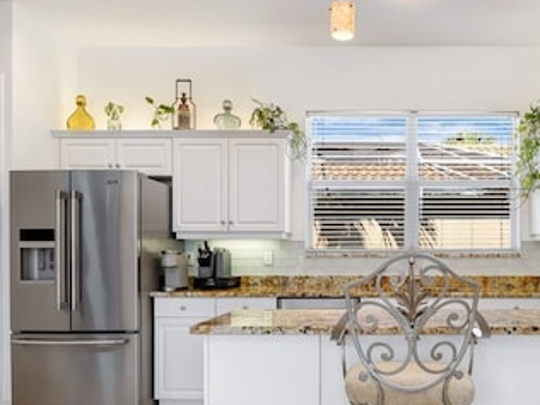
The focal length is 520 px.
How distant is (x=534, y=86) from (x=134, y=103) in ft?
11.3

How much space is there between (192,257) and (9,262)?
1.27 metres

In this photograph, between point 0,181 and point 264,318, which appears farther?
point 0,181

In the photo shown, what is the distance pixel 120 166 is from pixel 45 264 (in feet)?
3.15

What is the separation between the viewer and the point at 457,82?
14.5ft

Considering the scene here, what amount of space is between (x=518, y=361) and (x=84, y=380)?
122 inches

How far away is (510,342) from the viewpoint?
1.80m

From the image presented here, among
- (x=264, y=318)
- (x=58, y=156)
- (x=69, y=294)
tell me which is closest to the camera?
(x=264, y=318)

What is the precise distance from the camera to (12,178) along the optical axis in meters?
4.13

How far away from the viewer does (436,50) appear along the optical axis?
4472mm

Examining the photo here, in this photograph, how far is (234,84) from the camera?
480 centimetres

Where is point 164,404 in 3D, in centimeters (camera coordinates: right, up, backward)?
(-77, -152, -404)

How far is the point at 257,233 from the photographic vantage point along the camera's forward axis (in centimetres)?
430

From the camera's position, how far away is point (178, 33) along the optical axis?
459 centimetres

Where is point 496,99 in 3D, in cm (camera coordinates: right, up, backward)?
(195, 89, -433)

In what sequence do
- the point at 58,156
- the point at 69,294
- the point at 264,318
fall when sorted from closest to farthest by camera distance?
the point at 264,318 → the point at 69,294 → the point at 58,156

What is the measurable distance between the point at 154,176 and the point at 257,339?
9.07 ft

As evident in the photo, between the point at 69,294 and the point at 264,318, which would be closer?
the point at 264,318

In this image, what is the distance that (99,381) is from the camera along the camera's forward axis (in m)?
3.87

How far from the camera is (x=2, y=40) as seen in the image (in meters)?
4.33

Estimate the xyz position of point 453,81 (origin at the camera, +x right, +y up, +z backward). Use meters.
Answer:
(1.59, 1.05, -4.43)

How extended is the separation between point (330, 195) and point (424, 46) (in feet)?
4.93
